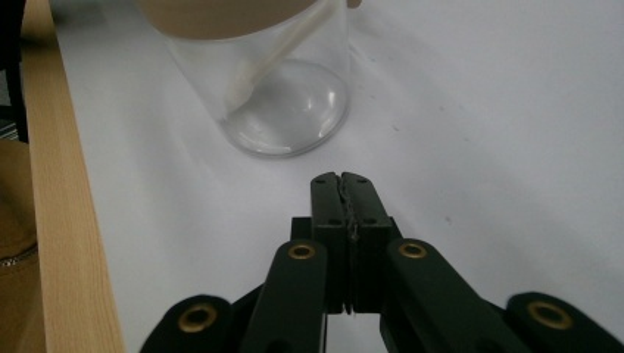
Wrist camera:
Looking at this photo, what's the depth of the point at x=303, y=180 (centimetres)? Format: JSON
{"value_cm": 16}

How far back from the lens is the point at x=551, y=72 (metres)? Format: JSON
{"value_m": 0.17}

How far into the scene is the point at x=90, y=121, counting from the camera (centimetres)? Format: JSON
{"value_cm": 20}

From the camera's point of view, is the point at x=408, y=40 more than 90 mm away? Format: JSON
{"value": true}

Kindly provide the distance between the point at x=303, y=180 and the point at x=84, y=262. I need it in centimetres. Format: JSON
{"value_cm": 12}

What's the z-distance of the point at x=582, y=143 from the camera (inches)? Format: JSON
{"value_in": 6}

